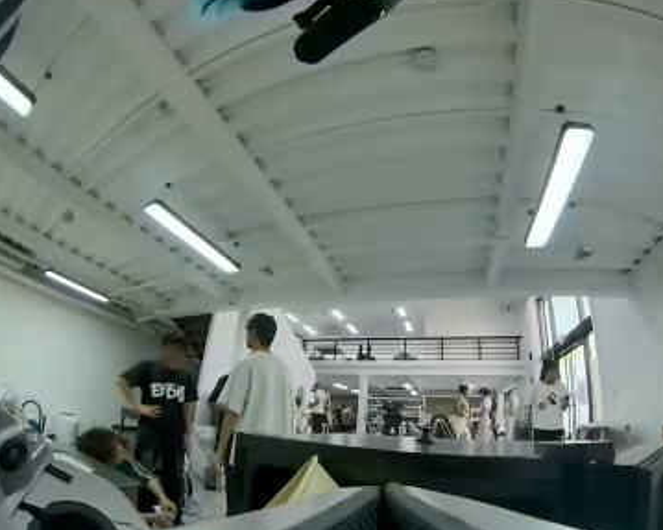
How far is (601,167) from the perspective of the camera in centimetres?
176.2

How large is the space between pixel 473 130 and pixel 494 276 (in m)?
1.913

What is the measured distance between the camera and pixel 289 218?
3048 millimetres

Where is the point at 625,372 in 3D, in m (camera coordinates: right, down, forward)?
(3.824, 1.147, 2.252)

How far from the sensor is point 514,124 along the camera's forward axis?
1.750 metres

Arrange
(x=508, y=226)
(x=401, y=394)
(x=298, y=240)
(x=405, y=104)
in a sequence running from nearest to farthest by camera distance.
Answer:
(x=405, y=104), (x=508, y=226), (x=298, y=240), (x=401, y=394)

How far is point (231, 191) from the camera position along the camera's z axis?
298.6 cm

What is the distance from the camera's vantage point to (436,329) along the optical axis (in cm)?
440.6

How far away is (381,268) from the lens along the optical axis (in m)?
3.856

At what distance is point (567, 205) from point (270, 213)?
9.757 feet

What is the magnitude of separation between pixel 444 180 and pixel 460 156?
0.289 m

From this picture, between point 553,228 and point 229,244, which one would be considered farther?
point 229,244

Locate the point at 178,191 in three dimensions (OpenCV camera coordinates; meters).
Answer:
(-1.671, -0.858, 3.043)

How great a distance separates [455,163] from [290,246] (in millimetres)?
2217

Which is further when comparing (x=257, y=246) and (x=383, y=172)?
(x=257, y=246)

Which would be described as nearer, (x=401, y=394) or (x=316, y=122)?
(x=316, y=122)

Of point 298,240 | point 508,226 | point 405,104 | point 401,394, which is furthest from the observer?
point 401,394

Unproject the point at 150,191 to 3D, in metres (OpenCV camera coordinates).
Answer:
(-2.029, -0.905, 3.054)

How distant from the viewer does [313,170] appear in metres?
2.643

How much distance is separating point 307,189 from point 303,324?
2529mm

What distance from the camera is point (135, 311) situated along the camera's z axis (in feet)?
17.378

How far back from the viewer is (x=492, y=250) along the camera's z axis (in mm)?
2907

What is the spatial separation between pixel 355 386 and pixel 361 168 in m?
3.276
